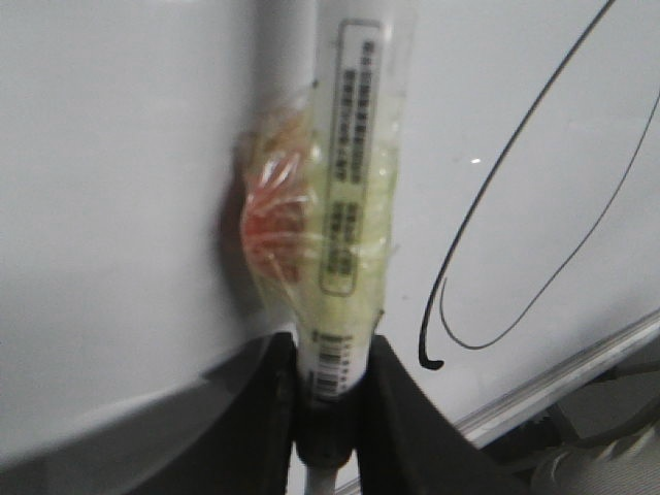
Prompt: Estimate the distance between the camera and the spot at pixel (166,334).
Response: Approx. 103 mm

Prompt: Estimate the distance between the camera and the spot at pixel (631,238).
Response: Approx. 221 mm

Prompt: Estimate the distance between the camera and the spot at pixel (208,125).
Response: Approx. 91 mm

